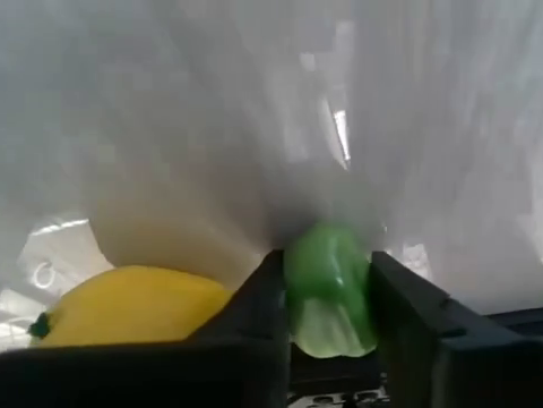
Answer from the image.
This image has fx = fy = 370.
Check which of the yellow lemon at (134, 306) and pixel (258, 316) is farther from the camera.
I'd go with the yellow lemon at (134, 306).
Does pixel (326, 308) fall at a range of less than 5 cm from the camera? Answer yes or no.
no
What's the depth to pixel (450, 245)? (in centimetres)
I'd estimate 10.5 cm.
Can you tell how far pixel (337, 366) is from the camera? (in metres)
Somewhere near 0.154 m.
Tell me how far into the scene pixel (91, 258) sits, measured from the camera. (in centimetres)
Close to 11.3 cm.
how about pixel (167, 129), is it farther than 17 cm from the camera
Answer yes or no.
no
